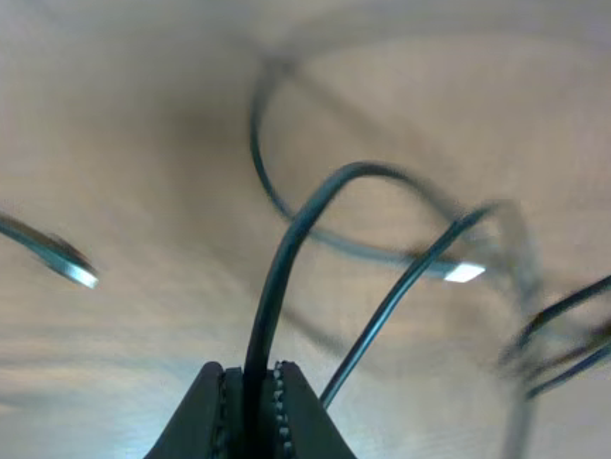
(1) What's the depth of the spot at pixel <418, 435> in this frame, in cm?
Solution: 26.7 centimetres
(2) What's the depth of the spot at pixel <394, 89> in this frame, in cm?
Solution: 29.9 centimetres
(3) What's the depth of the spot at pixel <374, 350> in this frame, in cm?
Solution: 27.0 centimetres
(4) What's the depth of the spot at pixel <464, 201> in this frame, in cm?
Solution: 29.6 centimetres
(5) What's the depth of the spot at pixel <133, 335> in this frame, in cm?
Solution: 24.3 centimetres
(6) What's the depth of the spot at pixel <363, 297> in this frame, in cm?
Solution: 27.3 centimetres
